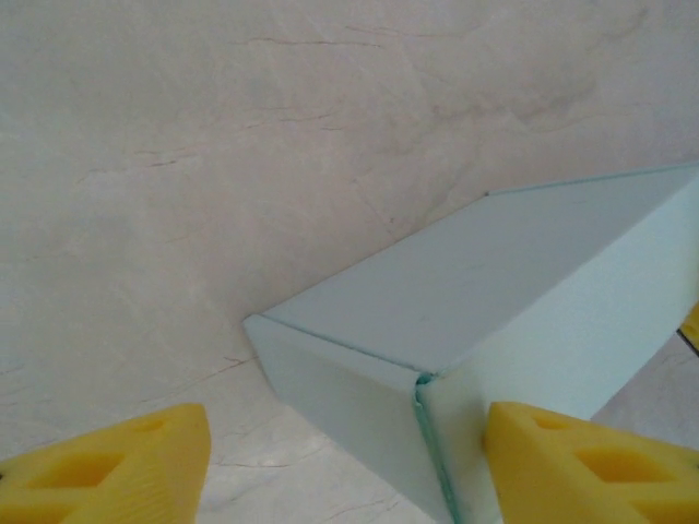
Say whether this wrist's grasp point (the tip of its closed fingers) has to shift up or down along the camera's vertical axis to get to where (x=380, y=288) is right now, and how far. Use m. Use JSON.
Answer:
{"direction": "up", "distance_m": 0.026}

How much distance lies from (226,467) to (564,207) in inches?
6.51

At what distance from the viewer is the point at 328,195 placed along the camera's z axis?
0.187 m

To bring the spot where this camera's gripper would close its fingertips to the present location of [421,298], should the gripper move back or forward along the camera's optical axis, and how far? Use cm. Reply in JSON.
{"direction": "forward", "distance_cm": 3.3}

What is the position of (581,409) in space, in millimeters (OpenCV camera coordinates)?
(66, 41, 118)

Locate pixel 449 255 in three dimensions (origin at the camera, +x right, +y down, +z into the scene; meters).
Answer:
(0.038, -0.003, 0.156)

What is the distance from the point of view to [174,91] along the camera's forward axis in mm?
153

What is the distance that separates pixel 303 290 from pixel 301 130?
6.7 centimetres

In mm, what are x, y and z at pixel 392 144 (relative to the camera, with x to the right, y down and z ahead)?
(23, -56, 204)

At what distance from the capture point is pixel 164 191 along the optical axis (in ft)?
0.502

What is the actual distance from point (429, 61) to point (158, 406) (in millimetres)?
198

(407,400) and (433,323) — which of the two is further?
(433,323)

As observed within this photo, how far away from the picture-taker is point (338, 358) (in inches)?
4.27

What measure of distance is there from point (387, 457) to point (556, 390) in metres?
0.047

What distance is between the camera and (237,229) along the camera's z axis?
0.547 ft

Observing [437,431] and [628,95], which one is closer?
[437,431]

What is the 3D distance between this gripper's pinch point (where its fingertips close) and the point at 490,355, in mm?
35

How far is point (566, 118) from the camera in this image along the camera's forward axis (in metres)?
0.274

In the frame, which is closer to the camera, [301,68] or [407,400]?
[407,400]

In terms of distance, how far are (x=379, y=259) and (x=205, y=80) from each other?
9.9 centimetres

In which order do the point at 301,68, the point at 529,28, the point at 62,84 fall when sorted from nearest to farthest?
1. the point at 62,84
2. the point at 301,68
3. the point at 529,28

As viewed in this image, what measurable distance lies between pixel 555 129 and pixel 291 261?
0.198m

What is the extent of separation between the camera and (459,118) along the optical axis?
0.739 ft

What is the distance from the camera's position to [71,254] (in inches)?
5.47

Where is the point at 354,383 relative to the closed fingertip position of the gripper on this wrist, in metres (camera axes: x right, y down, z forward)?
(0.002, -0.006, 0.011)

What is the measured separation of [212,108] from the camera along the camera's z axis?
16.0 centimetres

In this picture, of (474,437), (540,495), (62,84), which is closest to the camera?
(540,495)
